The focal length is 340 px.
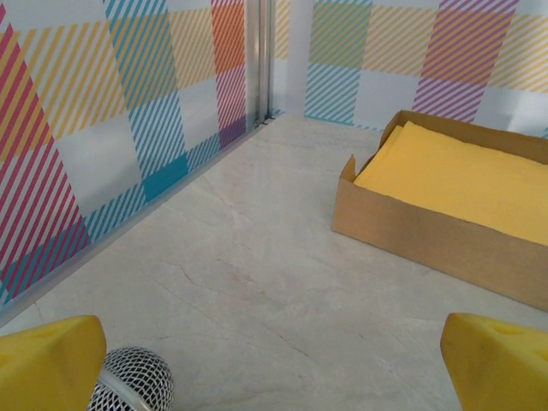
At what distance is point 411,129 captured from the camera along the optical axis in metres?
0.411

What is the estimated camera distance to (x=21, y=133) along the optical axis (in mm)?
269

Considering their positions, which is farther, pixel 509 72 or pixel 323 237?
pixel 509 72

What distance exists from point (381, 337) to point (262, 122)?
46.4 centimetres

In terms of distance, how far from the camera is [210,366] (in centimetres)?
20.7

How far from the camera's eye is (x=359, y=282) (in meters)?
0.266

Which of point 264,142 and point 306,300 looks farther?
point 264,142

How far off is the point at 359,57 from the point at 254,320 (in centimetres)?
44.2

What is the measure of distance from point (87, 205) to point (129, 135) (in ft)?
0.292

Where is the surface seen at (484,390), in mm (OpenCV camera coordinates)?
(50, 42, 77)

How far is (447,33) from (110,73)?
429mm

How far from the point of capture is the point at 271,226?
0.322 metres

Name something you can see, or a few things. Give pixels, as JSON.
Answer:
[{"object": "wire-mesh ball", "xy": [133, 380]}]

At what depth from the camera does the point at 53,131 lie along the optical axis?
11.51 inches

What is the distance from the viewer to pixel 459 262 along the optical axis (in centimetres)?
26.1

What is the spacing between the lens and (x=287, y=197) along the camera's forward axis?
0.363 m

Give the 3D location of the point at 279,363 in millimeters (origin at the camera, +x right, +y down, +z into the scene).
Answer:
(7, 98, 210)

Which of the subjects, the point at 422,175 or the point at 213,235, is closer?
the point at 213,235
